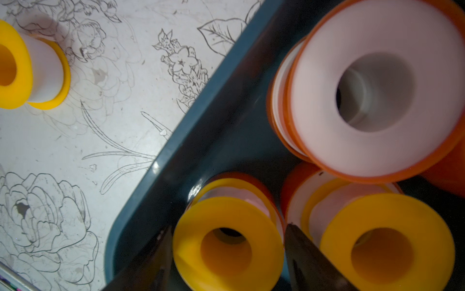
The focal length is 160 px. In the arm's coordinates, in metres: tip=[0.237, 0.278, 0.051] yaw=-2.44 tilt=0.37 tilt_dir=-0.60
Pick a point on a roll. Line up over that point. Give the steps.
Roll: pixel (230, 200)
Spot straight below the gripper: (235, 200)
Error right in the picture ≈ 0.001 m
Error up in the picture ≈ 0.026 m
Picture right, in the arm's axes = (cos(yaw), sin(yaw)) = (cos(-2.44), sin(-2.44)) = (-0.764, -0.645)
Picture up, in the arm's axes = (-sin(yaw), cos(yaw)) = (0.645, -0.764)
Move = error right · picture right + error up · picture up = 0.001 · (-0.764, -0.645) + 0.026 · (0.645, -0.764) = (0.016, -0.021) m
Goal = tip + move = (0.237, 0.278) + (0.016, -0.021) = (0.253, 0.257) m
Distance to move = √(0.016² + (-0.021)²) = 0.026 m
Already lined up (within 0.02 m)? 0.026 ≥ 0.02, so no
